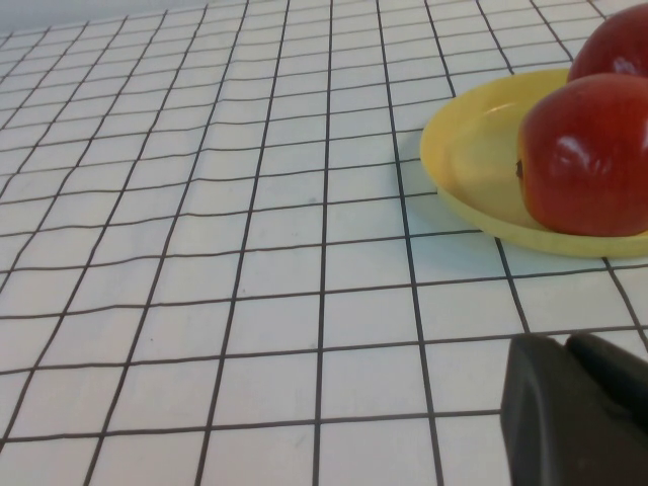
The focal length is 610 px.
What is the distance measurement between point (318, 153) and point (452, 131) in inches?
3.64

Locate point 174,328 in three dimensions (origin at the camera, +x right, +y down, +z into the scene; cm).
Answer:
(-7.5, 4.0, 31.8)

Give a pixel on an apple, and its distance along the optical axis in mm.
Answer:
(587, 152), 270 mm

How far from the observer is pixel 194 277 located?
34.6 cm

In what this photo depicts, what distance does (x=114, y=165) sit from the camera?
46.3cm

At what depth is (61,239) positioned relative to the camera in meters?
0.40

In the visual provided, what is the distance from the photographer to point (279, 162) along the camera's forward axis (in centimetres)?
42.9

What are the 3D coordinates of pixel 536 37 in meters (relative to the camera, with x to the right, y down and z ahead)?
(0.182, -0.180, 0.520)

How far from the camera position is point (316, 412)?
264mm

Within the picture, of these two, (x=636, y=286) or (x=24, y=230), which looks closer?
(x=636, y=286)

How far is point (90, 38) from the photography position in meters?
0.70

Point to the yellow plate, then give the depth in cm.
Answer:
(471, 163), 38.7 cm

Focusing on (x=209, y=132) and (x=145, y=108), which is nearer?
(x=209, y=132)

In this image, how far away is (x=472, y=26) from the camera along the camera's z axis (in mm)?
560

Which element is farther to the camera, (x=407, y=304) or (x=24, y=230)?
(x=24, y=230)

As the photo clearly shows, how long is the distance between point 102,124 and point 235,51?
0.521 ft

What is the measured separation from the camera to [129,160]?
1.529ft

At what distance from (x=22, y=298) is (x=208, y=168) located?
150 mm

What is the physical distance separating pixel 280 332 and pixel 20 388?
130mm
